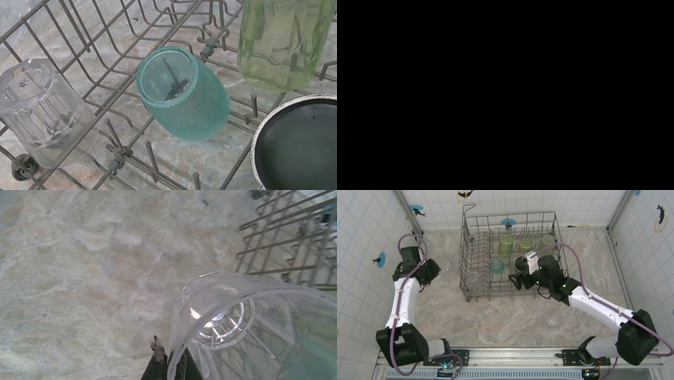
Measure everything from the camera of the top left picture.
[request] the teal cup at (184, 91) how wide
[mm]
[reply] 64
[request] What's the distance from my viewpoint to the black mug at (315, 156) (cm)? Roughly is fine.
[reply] 18
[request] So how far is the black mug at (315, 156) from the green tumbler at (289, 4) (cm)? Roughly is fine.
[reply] 12
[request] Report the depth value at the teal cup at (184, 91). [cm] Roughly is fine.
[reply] 24
